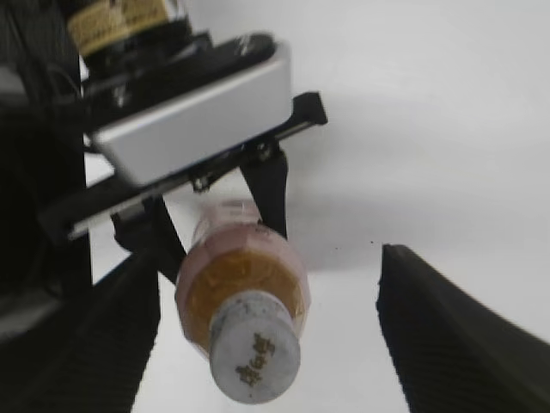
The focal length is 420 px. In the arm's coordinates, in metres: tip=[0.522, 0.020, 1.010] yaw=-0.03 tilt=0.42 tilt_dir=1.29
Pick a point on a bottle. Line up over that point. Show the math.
Bottle: pixel (241, 274)
Spot straight below the gripper: (256, 247)
Error right in the image: about -0.007 m
Error up in the image: about -0.009 m
Image right, in the arm's axes = (cos(yaw), sin(yaw)) = (cos(-0.03), sin(-0.03)) = (1.000, -0.030)
Image up, in the arm's axes = (-sin(yaw), cos(yaw)) = (0.030, 1.000)
Move = error right * image right + error up * image up = -0.007 * (1.000, -0.030) + (-0.009) * (0.030, 1.000) = (-0.007, -0.009) m
Goal = tip + move = (0.522, 0.020) + (-0.007, -0.009) = (0.515, 0.011) m
Length of the move = sqrt((-0.007)^2 + (-0.009)^2) = 0.011 m
Already lined up (within 0.02 m)? 0.011 < 0.02, so yes
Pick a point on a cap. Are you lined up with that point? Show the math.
Cap: pixel (254, 358)
Spot straight below the gripper: (256, 247)
Error right in the image: about -0.005 m
Error up in the image: about -0.027 m
Image right, in the arm's axes = (cos(yaw), sin(yaw)) = (cos(-0.03), sin(-0.03)) = (1.000, -0.030)
Image up, in the arm's axes = (-sin(yaw), cos(yaw)) = (0.030, 1.000)
Move = error right * image right + error up * image up = -0.005 * (1.000, -0.030) + (-0.027) * (0.030, 1.000) = (-0.006, -0.027) m
Goal = tip + move = (0.522, 0.020) + (-0.006, -0.027) = (0.516, -0.007) m
Length of the move = sqrt((-0.006)^2 + (-0.027)^2) = 0.028 m
Lined up (within 0.02 m)? 0.028 >= 0.02, so no
